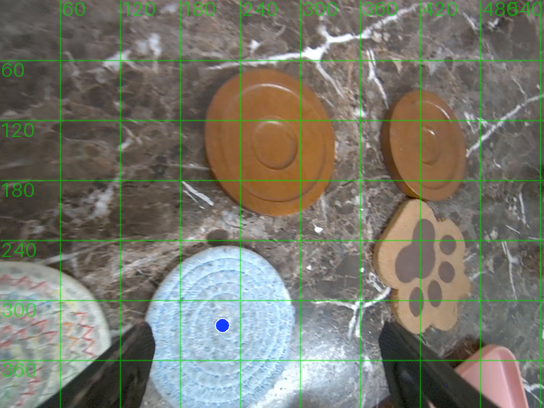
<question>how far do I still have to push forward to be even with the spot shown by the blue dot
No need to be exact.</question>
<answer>48 millimeters</answer>
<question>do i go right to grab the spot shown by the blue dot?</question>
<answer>nope</answer>
